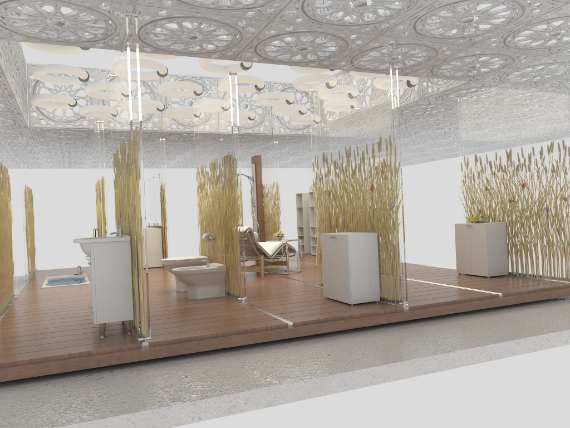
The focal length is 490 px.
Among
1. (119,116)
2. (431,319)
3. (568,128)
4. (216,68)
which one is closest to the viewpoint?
(119,116)

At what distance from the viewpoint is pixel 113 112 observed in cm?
516

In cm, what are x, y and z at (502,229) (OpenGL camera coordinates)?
(297, -21, -672)

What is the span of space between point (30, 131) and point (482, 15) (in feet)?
27.8

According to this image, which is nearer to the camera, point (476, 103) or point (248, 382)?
point (248, 382)

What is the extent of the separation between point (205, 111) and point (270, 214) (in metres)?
4.97

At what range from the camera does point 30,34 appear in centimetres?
475

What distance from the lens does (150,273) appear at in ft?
29.7

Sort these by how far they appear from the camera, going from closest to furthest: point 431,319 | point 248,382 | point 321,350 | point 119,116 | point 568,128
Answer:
1. point 248,382
2. point 321,350
3. point 119,116
4. point 431,319
5. point 568,128

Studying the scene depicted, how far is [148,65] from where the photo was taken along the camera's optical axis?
658 cm

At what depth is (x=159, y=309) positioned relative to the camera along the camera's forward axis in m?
5.31

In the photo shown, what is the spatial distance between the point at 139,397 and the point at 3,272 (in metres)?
3.26

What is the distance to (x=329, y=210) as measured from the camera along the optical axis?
242 inches

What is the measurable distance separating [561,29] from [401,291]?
10.7 feet

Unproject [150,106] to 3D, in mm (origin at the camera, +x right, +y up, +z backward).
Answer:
(-2549, 2024, -9323)

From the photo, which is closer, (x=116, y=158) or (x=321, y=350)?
(x=321, y=350)

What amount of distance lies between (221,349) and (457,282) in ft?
11.3

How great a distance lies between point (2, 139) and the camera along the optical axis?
5860 mm

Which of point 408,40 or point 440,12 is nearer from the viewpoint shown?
point 440,12

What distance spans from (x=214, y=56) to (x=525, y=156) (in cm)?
415

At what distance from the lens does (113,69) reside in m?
5.03

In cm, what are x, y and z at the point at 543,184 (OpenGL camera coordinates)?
(325, 37, -620)

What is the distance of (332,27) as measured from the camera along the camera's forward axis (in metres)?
4.88
